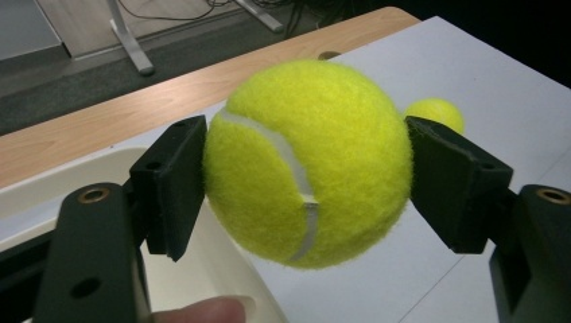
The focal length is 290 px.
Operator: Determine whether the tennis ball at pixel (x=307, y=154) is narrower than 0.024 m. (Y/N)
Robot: N
